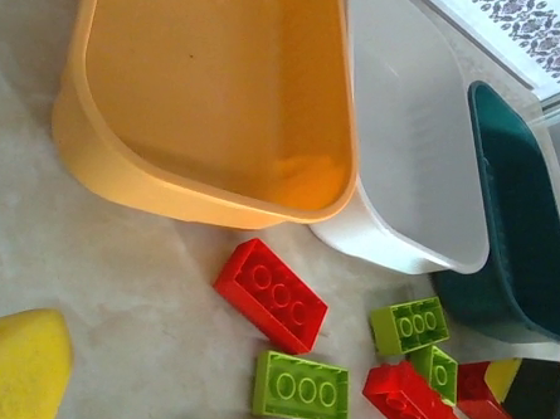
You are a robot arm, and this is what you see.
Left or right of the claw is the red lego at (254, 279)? left
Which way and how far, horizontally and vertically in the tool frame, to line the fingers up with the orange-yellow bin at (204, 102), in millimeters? left: 71 mm and down: 34 mm
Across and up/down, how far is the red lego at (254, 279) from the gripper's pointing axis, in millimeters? left: 34 mm and down: 112 mm
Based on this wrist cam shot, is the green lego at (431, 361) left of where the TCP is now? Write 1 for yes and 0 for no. 0
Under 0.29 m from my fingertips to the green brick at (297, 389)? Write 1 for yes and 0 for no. 1
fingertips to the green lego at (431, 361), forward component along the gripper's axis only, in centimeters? 17.8 cm
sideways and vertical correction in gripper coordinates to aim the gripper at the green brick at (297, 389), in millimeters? left: 10 mm and down: 163 mm
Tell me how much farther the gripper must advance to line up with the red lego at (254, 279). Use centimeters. 15.0 cm
